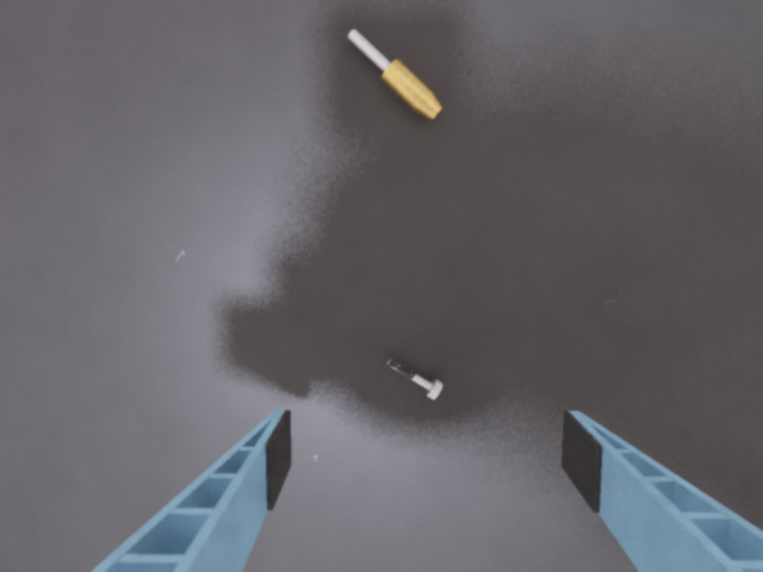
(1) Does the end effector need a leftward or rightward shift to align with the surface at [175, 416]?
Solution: Left.
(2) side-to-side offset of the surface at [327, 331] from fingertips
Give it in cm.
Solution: 3.4 cm to the left.
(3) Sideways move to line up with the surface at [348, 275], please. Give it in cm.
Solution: 2.6 cm to the left.
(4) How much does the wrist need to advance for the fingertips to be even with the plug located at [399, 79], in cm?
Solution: 3.9 cm.
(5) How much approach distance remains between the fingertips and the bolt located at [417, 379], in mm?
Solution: 43 mm.
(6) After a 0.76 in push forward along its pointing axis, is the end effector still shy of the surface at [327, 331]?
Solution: Yes.
